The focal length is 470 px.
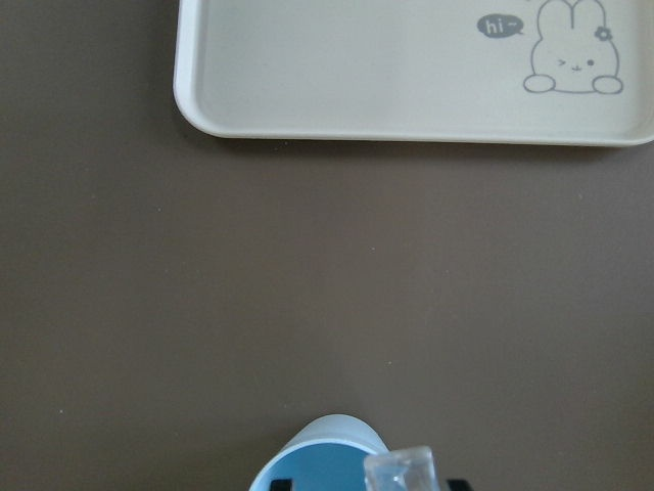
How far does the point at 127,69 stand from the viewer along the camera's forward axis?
12.29 inches

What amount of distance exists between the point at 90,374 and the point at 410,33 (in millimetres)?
294

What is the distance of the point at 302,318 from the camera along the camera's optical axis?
28.9 cm

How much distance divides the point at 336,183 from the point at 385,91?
0.066m

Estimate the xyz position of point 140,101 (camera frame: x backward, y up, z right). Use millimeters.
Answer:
(-309, 93, -123)

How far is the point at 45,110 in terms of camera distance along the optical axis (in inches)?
12.32

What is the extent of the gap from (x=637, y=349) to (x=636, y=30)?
0.195 m

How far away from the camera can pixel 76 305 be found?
0.299m

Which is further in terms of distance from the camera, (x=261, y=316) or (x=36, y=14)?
(x=36, y=14)

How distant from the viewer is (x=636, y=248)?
281 millimetres

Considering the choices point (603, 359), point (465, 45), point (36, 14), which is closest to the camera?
point (603, 359)

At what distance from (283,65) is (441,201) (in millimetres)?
133

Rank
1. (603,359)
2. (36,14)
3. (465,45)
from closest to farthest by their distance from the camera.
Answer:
(603,359)
(465,45)
(36,14)

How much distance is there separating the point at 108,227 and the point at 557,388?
0.292m

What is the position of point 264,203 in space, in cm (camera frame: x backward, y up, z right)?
(-29.8, 2.6, -4.0)

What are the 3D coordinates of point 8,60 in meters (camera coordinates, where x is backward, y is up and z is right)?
(-0.318, 0.124, -0.216)

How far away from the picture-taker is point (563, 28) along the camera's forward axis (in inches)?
11.59

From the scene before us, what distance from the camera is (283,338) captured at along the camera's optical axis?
28.9 centimetres

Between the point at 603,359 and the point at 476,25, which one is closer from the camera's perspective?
the point at 603,359

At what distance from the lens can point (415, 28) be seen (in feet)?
0.986

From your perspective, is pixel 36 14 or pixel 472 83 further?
pixel 36 14

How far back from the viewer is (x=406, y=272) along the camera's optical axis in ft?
0.945

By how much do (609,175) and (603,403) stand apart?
0.135 m
